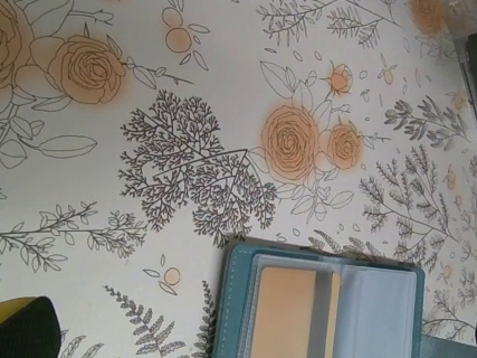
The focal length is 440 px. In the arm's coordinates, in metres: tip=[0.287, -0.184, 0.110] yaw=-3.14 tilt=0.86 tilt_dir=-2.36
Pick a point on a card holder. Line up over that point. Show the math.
Card holder: at (390, 335)
Going straight down, the gripper lands at: (110, 267)
Offset right in the picture ≈ 0.164 m
Offset up in the picture ≈ -0.054 m
Picture right, in the arm's axes = (cos(yaw), sin(yaw)) = (cos(-3.14), sin(-3.14)) = (-1.000, -0.002)
Picture up, in the arm's axes = (-sin(yaw), cos(yaw)) = (0.002, -1.000)
Move = offset right × picture right + offset up × picture up = 0.164 × (-1.000, -0.002) + (-0.054) × (0.002, -1.000) = (-0.164, 0.054) m
New position = tip + move = (0.287, -0.184) + (-0.164, 0.054) = (0.123, -0.130) m
Distance to move = √((-0.164)² + 0.054²) = 0.173 m
Lined up already (within 0.02 m)? 0.173 ≥ 0.02, so no
